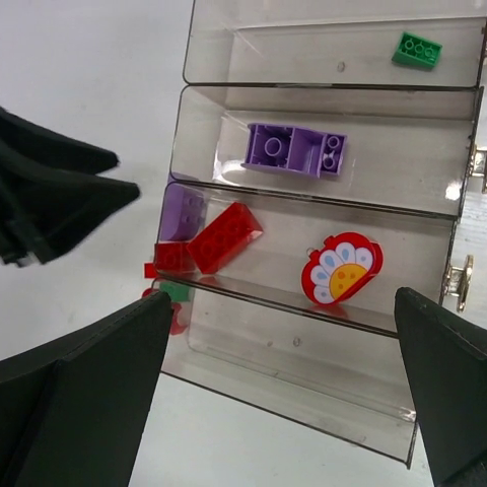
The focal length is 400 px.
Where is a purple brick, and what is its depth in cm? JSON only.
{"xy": [294, 149], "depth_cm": 28.4}
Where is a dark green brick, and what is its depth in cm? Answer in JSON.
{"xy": [416, 49], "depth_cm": 30.5}
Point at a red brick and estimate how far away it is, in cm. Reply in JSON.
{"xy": [225, 236], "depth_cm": 35.0}
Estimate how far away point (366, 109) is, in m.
0.32
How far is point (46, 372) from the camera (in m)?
0.08
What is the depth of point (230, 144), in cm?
37.7
